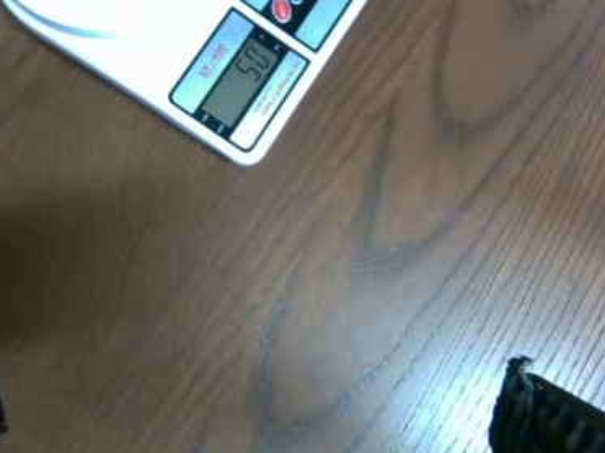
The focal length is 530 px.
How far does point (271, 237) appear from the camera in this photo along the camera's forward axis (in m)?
0.305

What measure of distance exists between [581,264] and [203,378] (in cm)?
23.1

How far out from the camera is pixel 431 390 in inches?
12.04

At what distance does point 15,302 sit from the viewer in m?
0.279

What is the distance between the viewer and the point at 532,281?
32.4cm

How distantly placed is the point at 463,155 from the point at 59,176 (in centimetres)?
24.0

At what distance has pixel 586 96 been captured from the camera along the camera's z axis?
0.348 m

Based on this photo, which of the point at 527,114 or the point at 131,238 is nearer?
the point at 131,238

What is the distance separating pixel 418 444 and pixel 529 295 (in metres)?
0.107

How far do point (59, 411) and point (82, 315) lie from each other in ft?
0.171

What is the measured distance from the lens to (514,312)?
0.320 m

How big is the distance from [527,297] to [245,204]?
0.173 metres

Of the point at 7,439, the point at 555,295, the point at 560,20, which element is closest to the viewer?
the point at 7,439

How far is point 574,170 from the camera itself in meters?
0.339

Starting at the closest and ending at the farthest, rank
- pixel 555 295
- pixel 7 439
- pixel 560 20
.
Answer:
pixel 7 439, pixel 555 295, pixel 560 20

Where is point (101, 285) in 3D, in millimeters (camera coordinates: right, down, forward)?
(-112, 33, 287)

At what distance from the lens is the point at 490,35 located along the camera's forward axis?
1.132 ft

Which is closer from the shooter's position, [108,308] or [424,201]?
[108,308]

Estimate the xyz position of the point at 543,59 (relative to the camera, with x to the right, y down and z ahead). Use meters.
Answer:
(0.151, -0.106, 0.348)

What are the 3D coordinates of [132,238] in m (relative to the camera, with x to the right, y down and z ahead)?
(-0.097, 0.007, 0.293)

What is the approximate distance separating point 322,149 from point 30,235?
0.175 metres

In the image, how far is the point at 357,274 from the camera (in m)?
0.309

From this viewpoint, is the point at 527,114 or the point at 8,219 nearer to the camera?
the point at 8,219
